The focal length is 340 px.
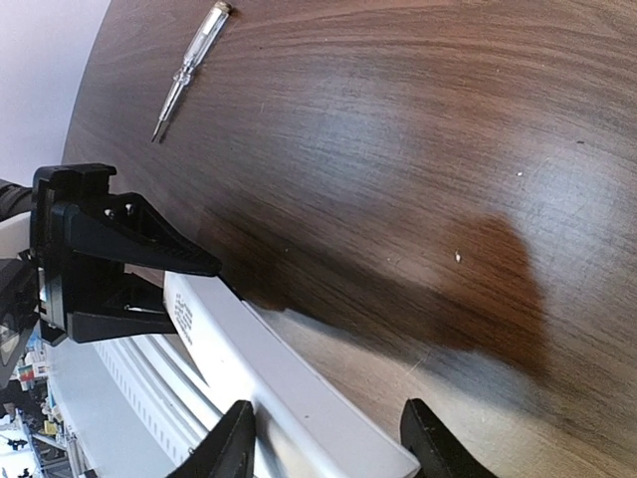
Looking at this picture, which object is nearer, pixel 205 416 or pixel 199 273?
pixel 199 273

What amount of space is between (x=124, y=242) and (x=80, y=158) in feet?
1.328

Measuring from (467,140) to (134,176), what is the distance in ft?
0.949

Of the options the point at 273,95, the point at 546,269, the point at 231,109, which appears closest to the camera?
the point at 546,269

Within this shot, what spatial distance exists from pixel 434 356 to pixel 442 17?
15.7cm

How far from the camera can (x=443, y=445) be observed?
6.4 centimetres

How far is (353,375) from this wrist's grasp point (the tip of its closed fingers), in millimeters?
67

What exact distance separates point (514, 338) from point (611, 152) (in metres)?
0.084

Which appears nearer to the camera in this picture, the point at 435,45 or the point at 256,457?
the point at 256,457

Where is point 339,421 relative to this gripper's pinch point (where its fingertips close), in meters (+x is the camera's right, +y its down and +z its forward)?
(0.003, -0.005, -0.011)

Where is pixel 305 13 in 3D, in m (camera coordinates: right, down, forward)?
(-0.011, -0.137, 0.176)

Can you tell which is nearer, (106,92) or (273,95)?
(273,95)

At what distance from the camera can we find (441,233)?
135 millimetres

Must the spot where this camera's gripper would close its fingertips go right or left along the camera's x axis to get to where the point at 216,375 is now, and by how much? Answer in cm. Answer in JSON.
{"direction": "left", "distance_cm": 4.1}

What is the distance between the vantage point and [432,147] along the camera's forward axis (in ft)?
0.450

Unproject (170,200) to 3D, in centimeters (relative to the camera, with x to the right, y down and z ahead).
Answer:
(-12.0, -2.8, 24.7)

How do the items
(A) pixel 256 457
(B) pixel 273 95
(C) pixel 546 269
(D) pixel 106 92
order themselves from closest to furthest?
(A) pixel 256 457 < (C) pixel 546 269 < (B) pixel 273 95 < (D) pixel 106 92

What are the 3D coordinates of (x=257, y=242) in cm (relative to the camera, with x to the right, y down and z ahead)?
(-3.8, 0.3, 19.2)

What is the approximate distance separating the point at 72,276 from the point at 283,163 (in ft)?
0.425

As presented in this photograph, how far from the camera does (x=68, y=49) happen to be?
424 mm

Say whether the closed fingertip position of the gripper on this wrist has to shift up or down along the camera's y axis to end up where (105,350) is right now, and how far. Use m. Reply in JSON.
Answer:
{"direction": "down", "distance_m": 0.082}

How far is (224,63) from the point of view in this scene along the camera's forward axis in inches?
8.49

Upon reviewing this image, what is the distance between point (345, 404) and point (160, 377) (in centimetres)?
24.5

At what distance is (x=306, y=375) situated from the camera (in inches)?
3.87

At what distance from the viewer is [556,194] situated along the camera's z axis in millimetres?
108

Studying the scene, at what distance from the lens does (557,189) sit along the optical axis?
0.108 m

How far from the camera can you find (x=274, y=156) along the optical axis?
0.186m
